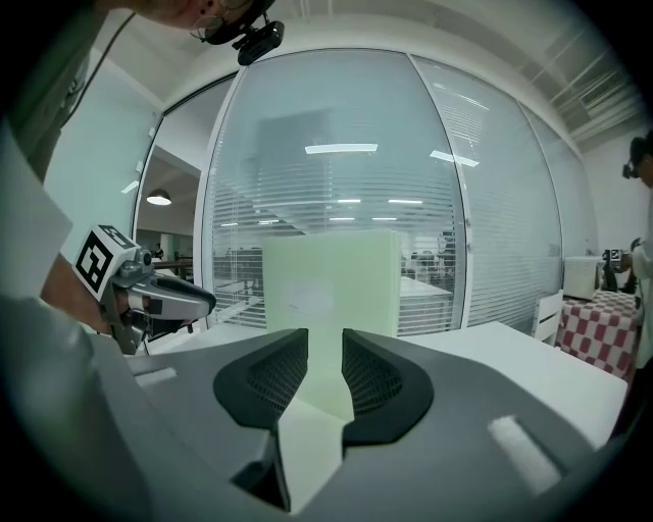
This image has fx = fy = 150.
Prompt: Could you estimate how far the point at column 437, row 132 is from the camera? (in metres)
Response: about 0.466 m

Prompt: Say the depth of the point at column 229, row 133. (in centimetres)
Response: about 55.4 cm

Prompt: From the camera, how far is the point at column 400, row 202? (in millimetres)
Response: about 498 mm

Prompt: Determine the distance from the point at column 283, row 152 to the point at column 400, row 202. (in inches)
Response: about 19.3 in

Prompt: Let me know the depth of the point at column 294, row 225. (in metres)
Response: about 0.537 m

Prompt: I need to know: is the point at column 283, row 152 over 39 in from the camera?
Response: no

